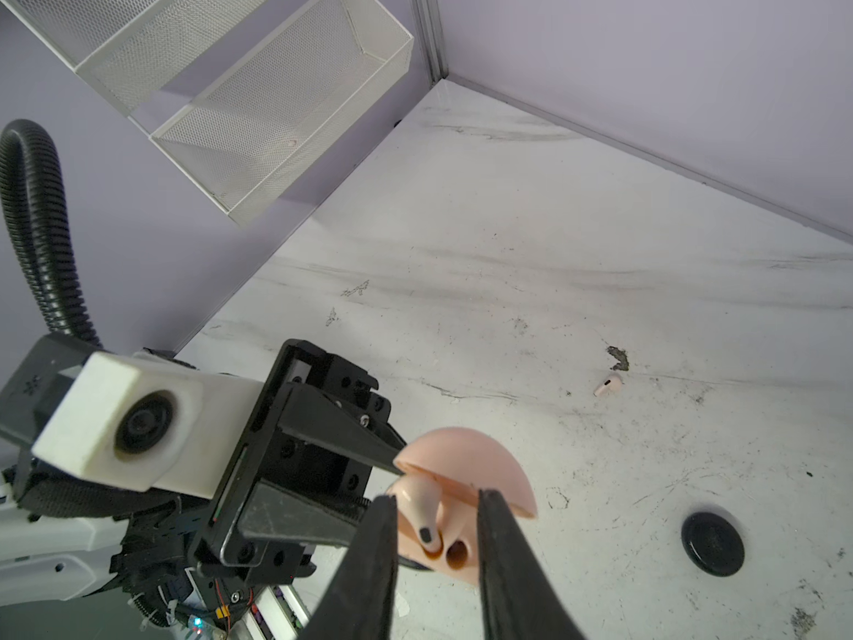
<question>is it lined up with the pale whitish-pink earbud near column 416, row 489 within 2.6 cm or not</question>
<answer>yep</answer>
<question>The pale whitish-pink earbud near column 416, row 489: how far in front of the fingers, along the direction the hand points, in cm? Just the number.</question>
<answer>1.7</answer>
